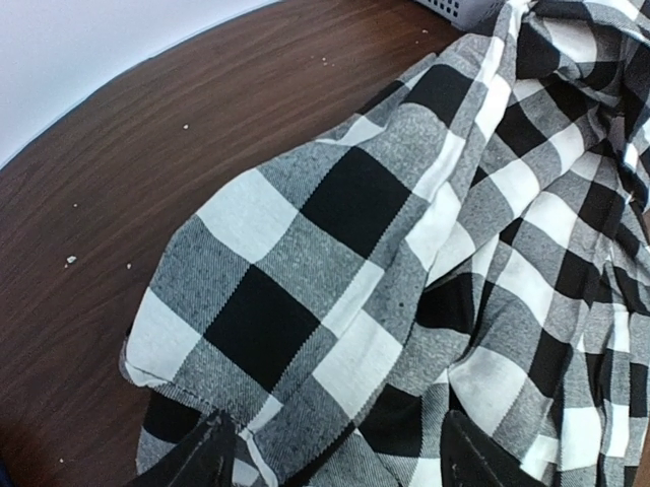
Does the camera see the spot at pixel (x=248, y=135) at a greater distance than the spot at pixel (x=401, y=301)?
Yes
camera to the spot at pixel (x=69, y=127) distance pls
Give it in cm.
25.0cm
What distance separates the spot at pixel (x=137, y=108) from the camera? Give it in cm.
25.8cm
